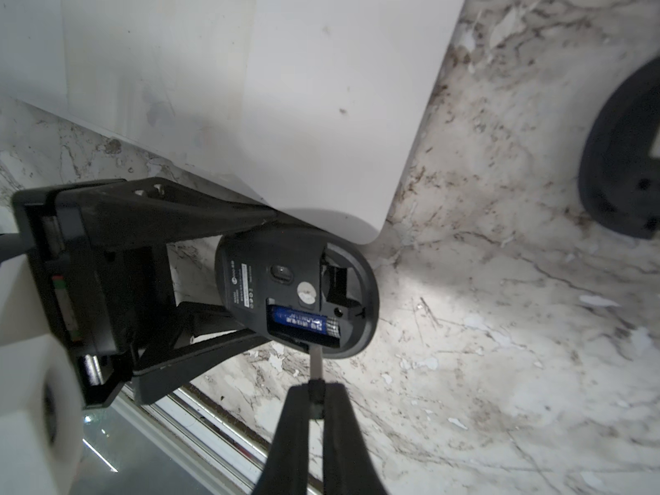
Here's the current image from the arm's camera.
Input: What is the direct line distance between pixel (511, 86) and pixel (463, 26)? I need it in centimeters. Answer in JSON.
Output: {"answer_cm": 2.8}
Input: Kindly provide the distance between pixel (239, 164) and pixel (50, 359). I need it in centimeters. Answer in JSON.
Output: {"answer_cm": 10.7}
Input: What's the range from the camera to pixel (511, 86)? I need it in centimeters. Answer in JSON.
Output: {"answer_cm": 10.8}
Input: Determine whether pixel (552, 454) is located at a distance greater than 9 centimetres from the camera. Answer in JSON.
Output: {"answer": true}
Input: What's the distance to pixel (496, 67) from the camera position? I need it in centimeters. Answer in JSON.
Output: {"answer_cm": 10.8}
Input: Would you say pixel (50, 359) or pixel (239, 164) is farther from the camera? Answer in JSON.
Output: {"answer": "pixel (239, 164)"}
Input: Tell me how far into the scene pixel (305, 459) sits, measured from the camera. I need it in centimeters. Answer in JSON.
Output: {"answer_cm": 6.4}
